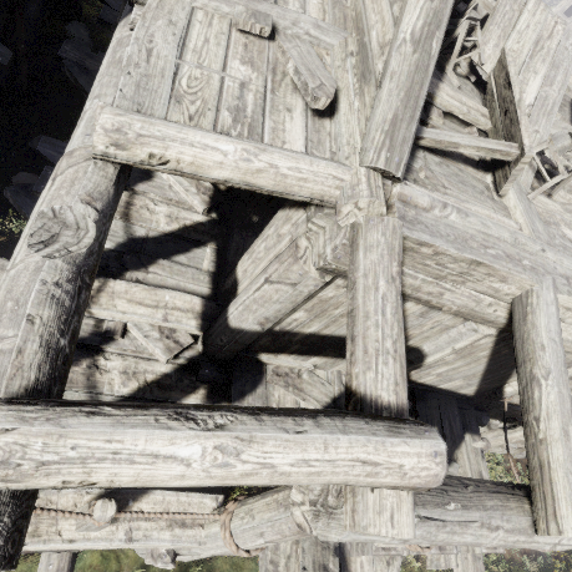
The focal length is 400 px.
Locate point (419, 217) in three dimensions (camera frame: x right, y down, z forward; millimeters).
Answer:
(1234, -634, 3669)

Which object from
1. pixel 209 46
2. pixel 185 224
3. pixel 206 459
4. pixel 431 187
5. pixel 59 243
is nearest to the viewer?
pixel 206 459

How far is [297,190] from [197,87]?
135 centimetres

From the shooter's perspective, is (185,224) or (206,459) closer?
(206,459)

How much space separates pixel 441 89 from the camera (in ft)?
16.6

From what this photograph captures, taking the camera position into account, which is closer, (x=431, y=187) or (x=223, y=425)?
(x=223, y=425)

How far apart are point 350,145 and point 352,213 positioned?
71 cm

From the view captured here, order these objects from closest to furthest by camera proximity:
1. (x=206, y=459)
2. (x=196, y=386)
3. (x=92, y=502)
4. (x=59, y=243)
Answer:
(x=206, y=459), (x=59, y=243), (x=92, y=502), (x=196, y=386)

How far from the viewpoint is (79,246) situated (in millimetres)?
2911

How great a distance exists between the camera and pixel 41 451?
188cm

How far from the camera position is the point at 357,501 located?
2605mm

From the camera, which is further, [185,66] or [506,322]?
[506,322]

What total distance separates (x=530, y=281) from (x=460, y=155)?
6.33 feet

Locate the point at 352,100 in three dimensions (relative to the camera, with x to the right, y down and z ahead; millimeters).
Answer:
(676, -1896, 4064)

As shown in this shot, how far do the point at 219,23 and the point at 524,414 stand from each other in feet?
17.0

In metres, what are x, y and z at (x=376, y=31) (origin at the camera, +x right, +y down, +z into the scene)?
(0.94, -2.61, 4.08)

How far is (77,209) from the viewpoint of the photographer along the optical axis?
2.99 metres

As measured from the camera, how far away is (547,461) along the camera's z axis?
3.66 metres

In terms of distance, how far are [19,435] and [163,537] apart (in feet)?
9.40

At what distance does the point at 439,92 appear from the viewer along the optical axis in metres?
4.99

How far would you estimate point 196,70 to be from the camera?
3811 mm

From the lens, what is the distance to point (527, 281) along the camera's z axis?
4.16 metres

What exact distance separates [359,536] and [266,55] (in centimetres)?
457
